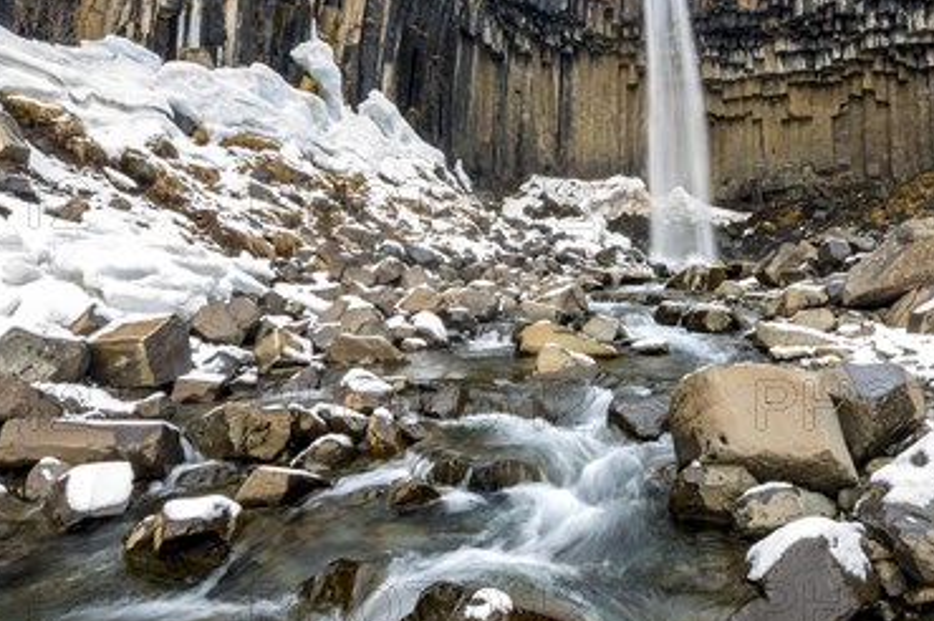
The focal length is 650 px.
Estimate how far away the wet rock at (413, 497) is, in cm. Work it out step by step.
Opposite edges: (386, 498), (439, 490)
Real size ≈ 40.2 cm
Size in the image = sqrt((439 - 386)^2 + (498 - 490)^2) = 54 px
Depth = focal length * real size / size in the image = 650 * 40.2 / 54 = 483.9 cm
